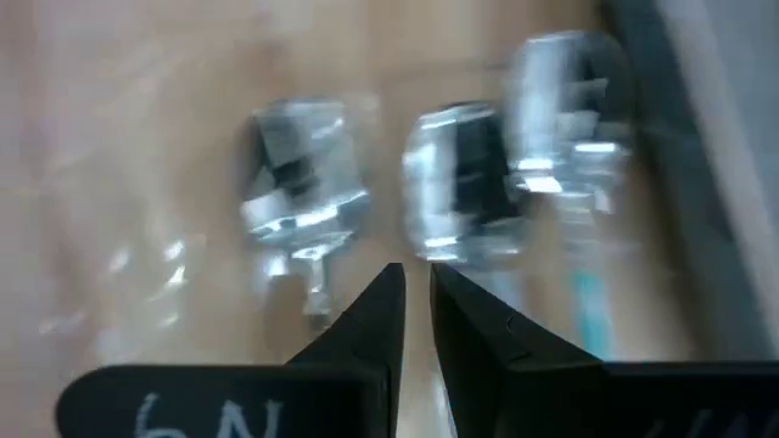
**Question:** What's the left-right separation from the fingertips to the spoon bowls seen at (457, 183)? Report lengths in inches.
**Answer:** right by 0.5 inches

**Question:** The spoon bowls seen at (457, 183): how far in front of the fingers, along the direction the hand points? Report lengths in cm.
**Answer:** 3.2 centimetres

